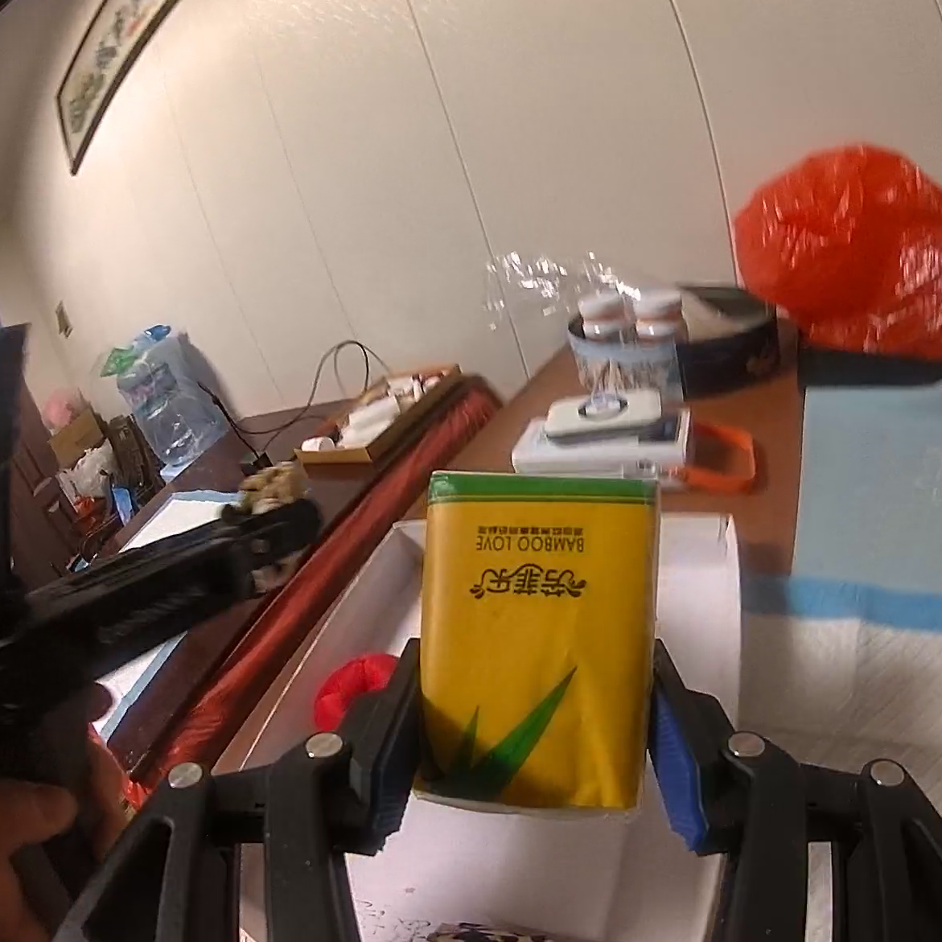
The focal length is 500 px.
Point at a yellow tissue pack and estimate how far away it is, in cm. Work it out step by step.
Pixel: (537, 632)
Edges: (421, 637), (650, 647)
Span in pixels = √((650 - 421)² + (647 - 637)²) = 229 px
Actual span ≈ 4.7 cm
Distance from the camera = focal length × actual span / span in pixels = 500 × 4.7 / 229 = 10.3 cm
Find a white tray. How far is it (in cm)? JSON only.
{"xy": [627, 901], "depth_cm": 17.0}
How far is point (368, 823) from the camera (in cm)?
6.3
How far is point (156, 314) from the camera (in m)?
1.23
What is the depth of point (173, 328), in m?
1.24
